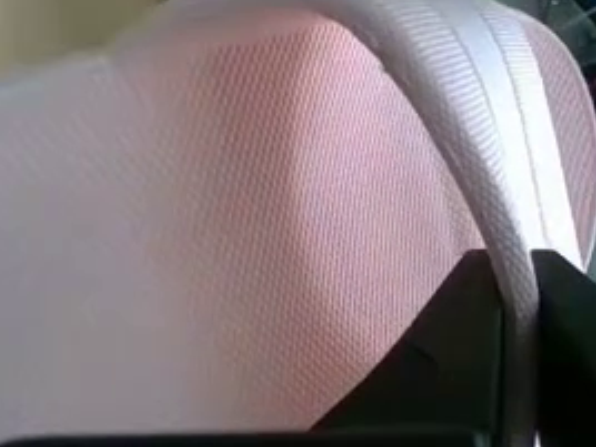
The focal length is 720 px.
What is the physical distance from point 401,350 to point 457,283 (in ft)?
0.070

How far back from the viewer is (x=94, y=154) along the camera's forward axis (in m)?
0.132

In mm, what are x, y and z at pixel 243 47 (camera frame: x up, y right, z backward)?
(31, -9, -131)

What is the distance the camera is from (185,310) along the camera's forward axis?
136 millimetres

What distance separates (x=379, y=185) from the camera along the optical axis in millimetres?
140

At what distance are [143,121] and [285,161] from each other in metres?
0.025

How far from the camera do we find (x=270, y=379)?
139 millimetres

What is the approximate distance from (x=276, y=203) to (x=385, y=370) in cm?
7.0

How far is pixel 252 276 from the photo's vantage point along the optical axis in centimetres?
13.8

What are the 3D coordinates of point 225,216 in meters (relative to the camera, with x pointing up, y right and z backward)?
(0.001, -0.012, -0.136)

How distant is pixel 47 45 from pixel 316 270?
0.171m

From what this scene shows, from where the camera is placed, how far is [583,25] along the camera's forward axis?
10.767 ft

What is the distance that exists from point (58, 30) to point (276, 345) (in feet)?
0.588

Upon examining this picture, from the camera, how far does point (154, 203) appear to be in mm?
134

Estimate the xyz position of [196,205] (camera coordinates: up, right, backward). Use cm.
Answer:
(0.3, -1.7, -13.5)

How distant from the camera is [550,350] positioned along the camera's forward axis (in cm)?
7.8

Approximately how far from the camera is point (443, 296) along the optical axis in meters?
0.087

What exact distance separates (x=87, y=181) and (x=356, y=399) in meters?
0.081
